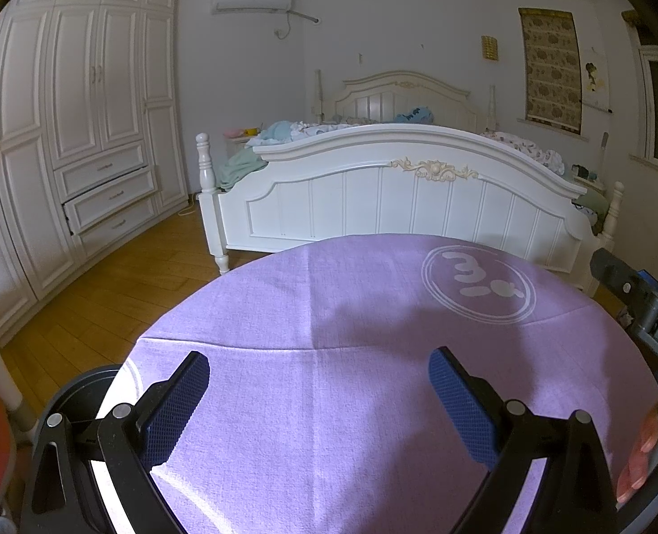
Distance of the point at (434, 80) from the lens? [meters] Format: JSON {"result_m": 2.29}
how far is it the purple cloth at (347, 425) to the point at (468, 351)
[meters] Format: JSON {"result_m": 0.13}
Is the purple cloth at (347, 425) at less than 0.26 m from the camera? Format: JSON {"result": true}
How far from the point at (353, 39) is the point at (434, 80)? [meters] Format: JSON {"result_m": 0.99}
Relative to the camera, is the point at (402, 107) nearer than the point at (171, 101)? Format: JSON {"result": false}
